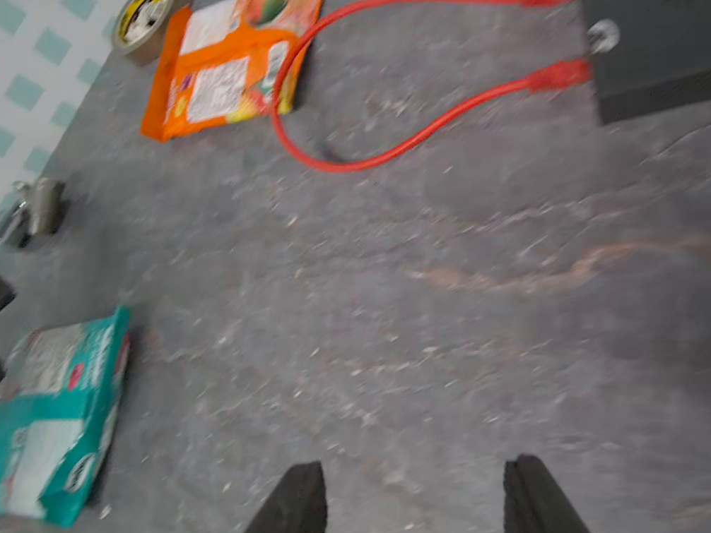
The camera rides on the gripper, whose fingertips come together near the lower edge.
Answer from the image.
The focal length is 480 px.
What is the orange candy bag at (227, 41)'s position relative to the fingertips, in the tool frame? -> Looks like 0.168 meters to the left, 0.039 meters up and 0.385 meters forward.
